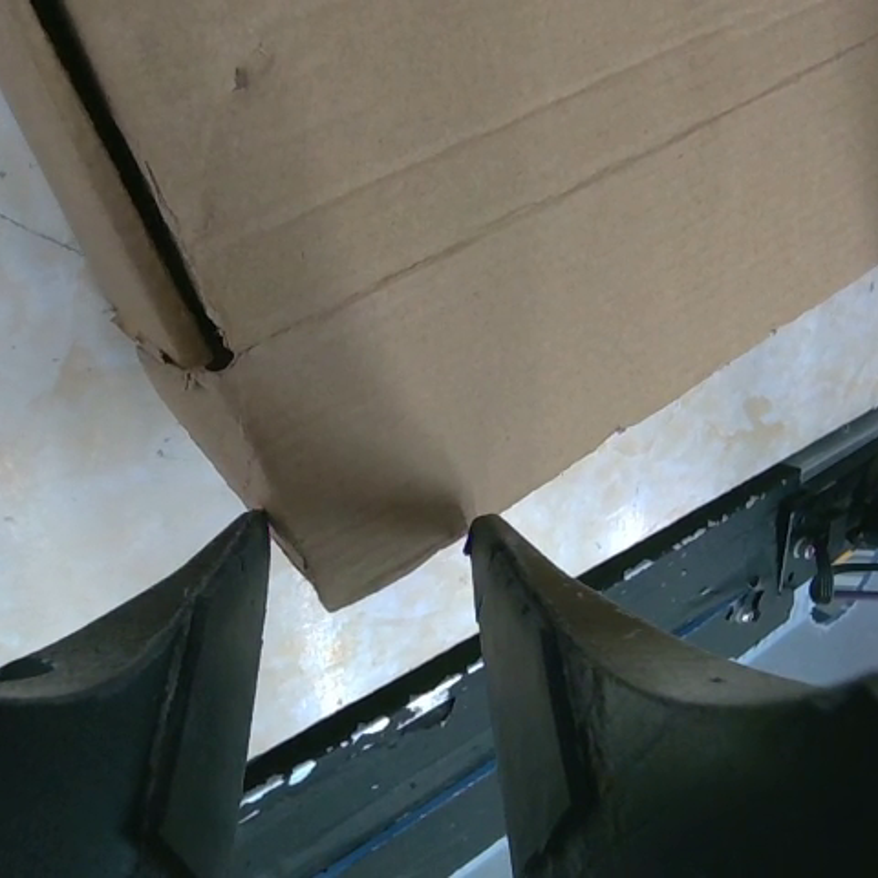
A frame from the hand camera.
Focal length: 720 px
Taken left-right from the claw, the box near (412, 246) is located 5 millimetres to the right.
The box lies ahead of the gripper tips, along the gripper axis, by 27 millimetres.
